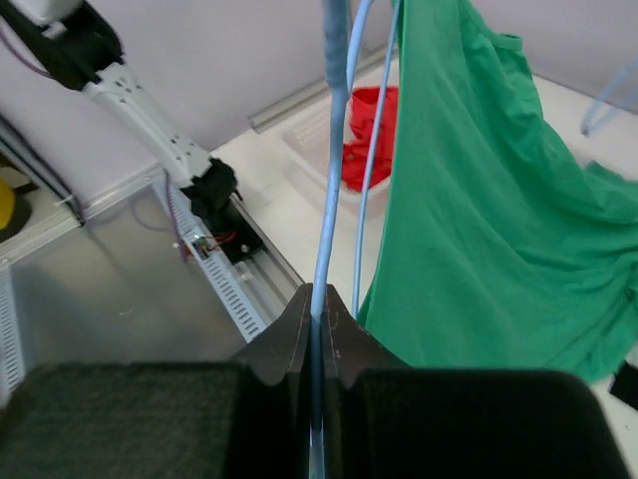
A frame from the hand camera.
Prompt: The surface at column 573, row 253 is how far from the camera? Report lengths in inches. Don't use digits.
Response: Twenty inches.

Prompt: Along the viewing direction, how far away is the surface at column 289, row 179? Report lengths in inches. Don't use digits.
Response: Thirty-two inches.

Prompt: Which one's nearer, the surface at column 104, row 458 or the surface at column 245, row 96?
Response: The surface at column 104, row 458.

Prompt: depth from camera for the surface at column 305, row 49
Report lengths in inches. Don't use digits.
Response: Thirty-seven inches.

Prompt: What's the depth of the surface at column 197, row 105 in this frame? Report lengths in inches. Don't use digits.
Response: Thirty-five inches.

